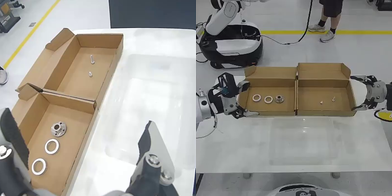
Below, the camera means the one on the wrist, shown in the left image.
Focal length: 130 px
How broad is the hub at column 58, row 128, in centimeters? 5.6
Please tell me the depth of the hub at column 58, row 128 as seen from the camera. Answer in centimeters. 46.3
